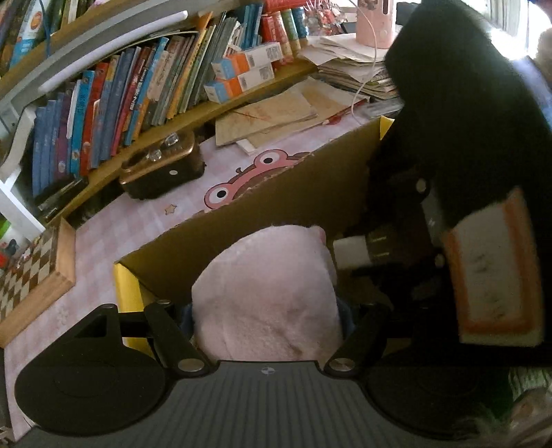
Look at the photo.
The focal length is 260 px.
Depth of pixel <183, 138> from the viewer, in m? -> Estimated at 0.375 m.
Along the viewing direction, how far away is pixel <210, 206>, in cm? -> The camera is 34.2 cm from pixel <210, 206>.
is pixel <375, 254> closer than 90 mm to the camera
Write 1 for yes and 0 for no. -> 0
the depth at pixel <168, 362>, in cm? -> Estimated at 6.0 cm.
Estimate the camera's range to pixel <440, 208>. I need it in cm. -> Estimated at 10.2 cm.
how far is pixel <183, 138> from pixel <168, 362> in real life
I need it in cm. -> Just about 37.8 cm.
